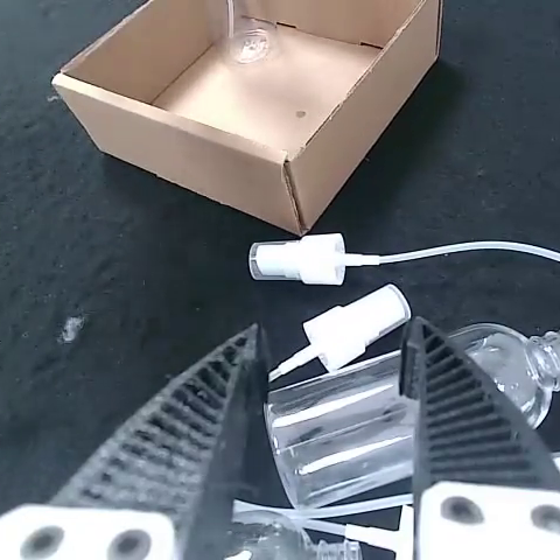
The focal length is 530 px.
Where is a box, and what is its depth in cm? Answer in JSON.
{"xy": [173, 134], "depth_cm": 25.0}
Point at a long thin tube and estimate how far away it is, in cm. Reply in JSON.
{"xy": [491, 246], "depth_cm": 24.0}
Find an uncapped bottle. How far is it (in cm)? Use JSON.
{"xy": [529, 362], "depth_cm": 18.7}
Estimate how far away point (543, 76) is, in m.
0.298
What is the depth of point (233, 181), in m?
0.254
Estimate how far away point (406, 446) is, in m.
0.187
